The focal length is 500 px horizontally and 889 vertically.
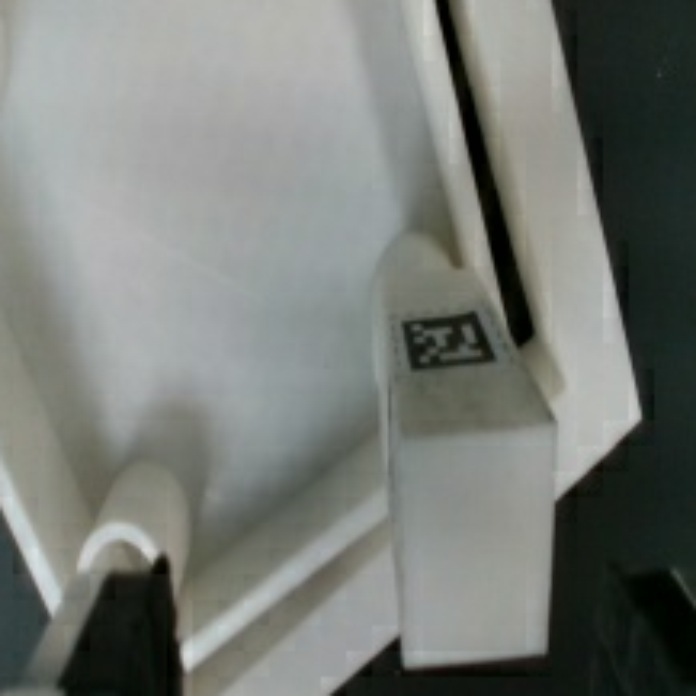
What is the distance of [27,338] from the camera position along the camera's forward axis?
0.185 meters

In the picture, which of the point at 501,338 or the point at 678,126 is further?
the point at 678,126

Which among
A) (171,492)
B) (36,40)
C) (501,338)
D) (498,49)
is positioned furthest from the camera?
(171,492)

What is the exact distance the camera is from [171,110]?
171 millimetres

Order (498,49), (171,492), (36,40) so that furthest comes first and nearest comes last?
(171,492) > (36,40) > (498,49)

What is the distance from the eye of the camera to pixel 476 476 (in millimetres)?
97

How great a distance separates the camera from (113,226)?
178 mm

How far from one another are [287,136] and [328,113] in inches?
0.59

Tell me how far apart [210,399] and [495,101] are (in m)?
0.117

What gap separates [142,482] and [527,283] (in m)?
0.142

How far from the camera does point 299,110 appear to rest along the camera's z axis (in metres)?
0.172

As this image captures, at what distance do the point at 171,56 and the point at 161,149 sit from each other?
1.8 cm

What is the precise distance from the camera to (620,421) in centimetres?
16.7

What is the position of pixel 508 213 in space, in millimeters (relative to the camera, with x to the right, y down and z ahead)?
(50, -24, 159)

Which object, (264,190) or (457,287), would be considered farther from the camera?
(264,190)

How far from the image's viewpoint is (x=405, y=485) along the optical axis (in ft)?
0.321

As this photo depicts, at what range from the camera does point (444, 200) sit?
0.582ft

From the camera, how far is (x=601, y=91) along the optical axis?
0.571 ft

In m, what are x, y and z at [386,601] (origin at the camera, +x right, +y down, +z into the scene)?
(0.014, 0.051, 0.181)

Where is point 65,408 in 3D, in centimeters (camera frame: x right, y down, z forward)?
(-10.5, 1.3, 19.1)

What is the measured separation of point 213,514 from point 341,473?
52 mm

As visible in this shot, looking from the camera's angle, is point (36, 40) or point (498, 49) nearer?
point (498, 49)

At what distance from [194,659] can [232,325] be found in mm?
70
